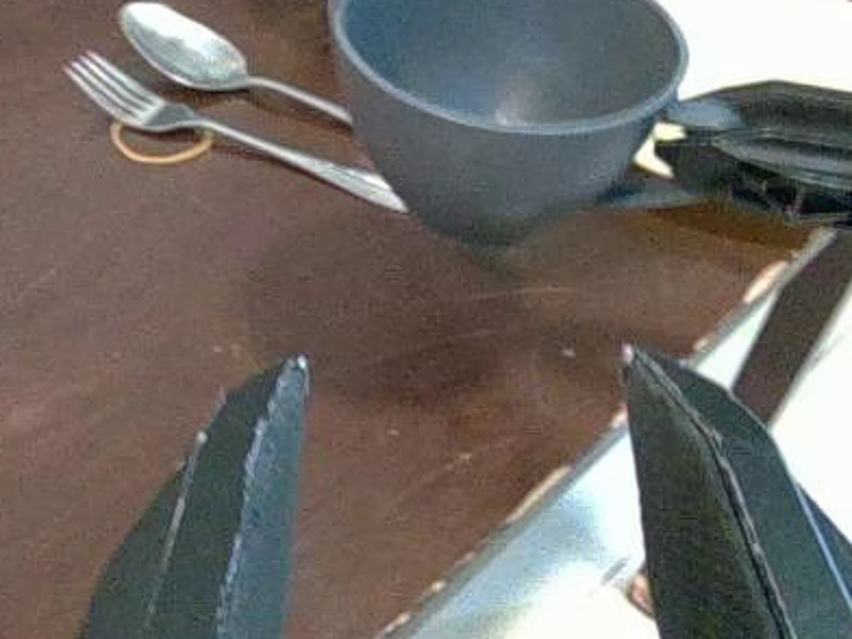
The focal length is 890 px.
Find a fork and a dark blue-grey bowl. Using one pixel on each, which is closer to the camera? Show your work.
Fork: at (114, 90), depth ≈ 40.8 cm
Dark blue-grey bowl: at (509, 74), depth ≈ 32.6 cm
Compare the depths: 32.6 < 40.8
Closer: dark blue-grey bowl
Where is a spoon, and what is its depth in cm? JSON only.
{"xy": [190, 53], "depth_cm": 41.6}
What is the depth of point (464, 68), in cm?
32.7
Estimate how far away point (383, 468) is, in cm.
26.2
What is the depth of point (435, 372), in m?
0.29
